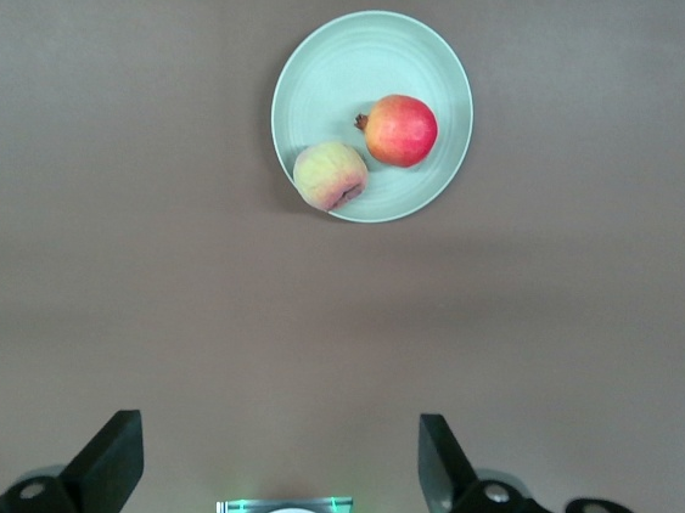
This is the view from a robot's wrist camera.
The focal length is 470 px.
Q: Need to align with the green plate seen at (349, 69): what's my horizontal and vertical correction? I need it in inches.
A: right by 2.1, up by 8.7
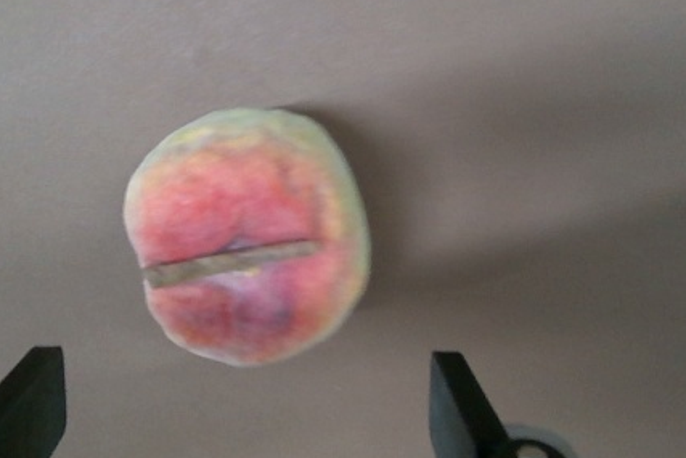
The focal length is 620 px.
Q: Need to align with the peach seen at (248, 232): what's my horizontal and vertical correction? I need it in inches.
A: left by 0.1, up by 1.2
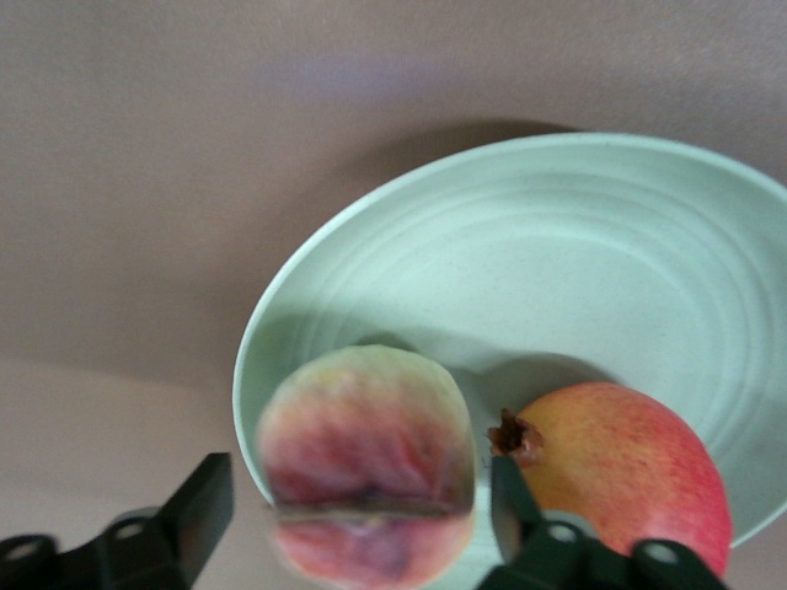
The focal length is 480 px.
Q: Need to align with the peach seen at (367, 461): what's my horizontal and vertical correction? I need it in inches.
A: right by 0.1, up by 0.5
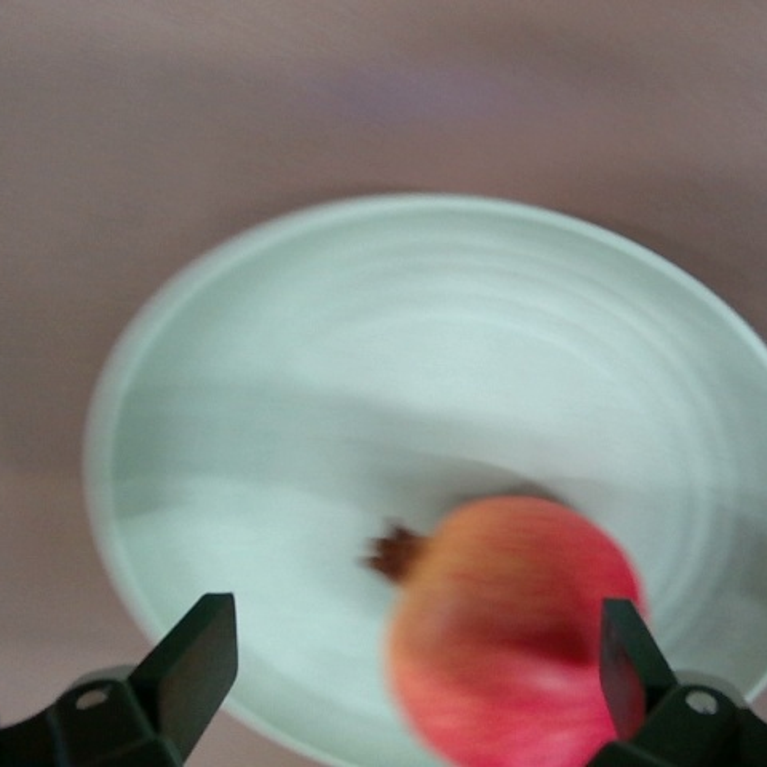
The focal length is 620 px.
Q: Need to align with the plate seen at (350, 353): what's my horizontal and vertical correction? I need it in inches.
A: left by 0.9, up by 2.6
